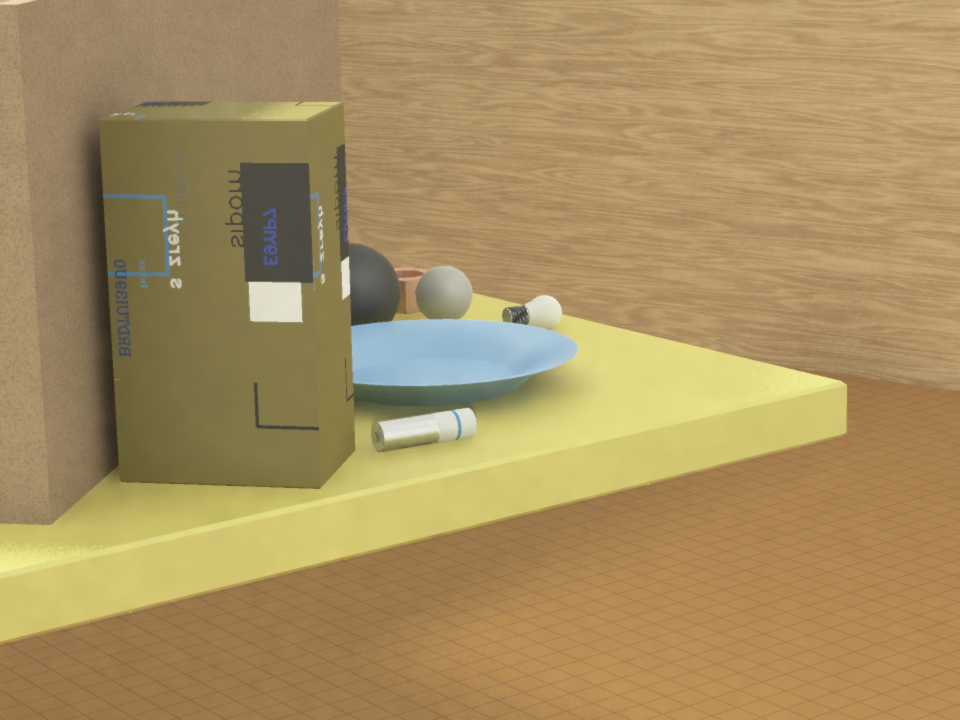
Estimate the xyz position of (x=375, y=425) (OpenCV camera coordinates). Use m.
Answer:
(-0.049, 0.031, 1.081)

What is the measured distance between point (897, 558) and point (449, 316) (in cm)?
250.4

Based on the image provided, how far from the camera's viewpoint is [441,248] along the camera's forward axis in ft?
18.232

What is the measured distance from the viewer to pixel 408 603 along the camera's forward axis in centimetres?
356.0

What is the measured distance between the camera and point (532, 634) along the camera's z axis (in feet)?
11.195

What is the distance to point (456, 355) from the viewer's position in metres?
1.254

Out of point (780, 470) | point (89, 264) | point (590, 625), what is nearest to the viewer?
point (89, 264)

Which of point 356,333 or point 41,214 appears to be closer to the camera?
point 41,214

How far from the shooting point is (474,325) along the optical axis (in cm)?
127.4

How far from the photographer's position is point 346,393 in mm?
1064

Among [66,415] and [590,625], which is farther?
[590,625]

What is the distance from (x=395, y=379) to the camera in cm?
120.7

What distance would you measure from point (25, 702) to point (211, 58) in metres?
2.128

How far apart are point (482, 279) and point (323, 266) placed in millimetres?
4486

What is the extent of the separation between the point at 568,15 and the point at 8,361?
433.1 centimetres

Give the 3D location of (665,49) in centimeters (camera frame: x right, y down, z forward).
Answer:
(41.0, -68.6, 507.1)

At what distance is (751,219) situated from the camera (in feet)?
16.484
